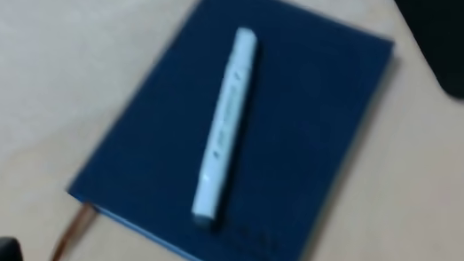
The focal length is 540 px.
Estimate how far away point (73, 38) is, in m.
0.409
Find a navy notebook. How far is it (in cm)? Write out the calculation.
Location: (318, 68)
Edge pixels: (150, 74), (335, 176)
Span in the image = √((335 − 150)² + (176 − 74)²) = 211 px
True span ≈ 14.8 cm
Distance from the camera = focal length × true span ÷ span in the image = 540 × 14.8 ÷ 211 = 37.9 cm
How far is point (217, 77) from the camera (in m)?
0.384
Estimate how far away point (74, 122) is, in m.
0.378
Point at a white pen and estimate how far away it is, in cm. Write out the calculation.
Location: (234, 90)
Edge pixels: (212, 124), (237, 130)
Span in the image = √((237 − 212)² + (130 − 124)²) = 26 px
True span ≈ 1.7 cm
Distance from the camera = focal length × true span ÷ span in the image = 540 × 1.7 ÷ 26 = 35.3 cm
